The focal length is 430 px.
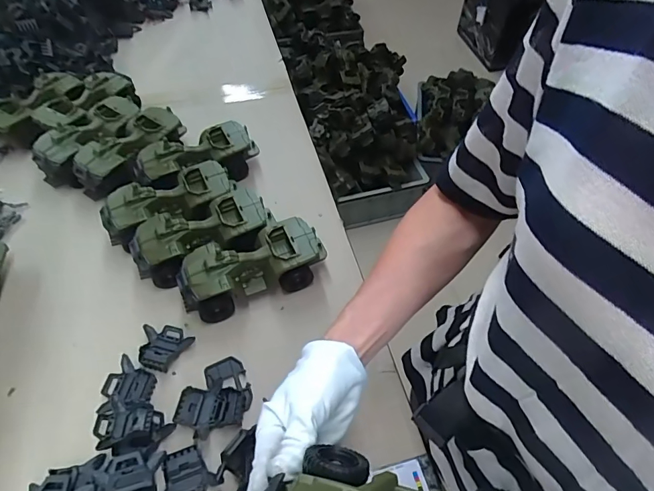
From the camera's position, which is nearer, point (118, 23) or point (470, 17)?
point (118, 23)

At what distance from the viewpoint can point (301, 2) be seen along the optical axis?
5.489 ft

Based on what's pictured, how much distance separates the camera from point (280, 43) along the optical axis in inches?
65.47

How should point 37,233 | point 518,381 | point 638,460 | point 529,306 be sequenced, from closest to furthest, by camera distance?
point 638,460, point 529,306, point 518,381, point 37,233

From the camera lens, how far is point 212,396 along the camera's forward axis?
497mm

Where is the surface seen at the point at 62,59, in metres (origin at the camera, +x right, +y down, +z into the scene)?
(-0.515, -0.362, 0.844)

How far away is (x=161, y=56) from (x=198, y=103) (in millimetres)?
383

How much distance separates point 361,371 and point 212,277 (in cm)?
25.0

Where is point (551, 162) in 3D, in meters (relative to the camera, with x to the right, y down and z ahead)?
(0.118, -0.043, 0.227)

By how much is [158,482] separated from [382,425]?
0.317 m

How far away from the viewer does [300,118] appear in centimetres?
89.1

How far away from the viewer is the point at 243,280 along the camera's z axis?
571 millimetres

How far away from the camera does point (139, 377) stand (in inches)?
20.26

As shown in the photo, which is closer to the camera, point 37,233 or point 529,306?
point 529,306

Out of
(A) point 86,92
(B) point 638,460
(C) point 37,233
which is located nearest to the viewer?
(B) point 638,460

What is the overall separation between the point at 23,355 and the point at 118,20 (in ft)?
2.615

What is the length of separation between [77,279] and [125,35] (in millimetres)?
666

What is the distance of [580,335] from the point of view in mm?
202

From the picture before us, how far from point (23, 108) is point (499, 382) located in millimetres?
842

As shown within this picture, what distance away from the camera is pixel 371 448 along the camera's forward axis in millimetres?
624

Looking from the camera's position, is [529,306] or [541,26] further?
[541,26]

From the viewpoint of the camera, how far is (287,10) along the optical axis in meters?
1.664

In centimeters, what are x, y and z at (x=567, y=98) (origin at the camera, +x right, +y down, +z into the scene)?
(12.7, -7.7, 22.8)
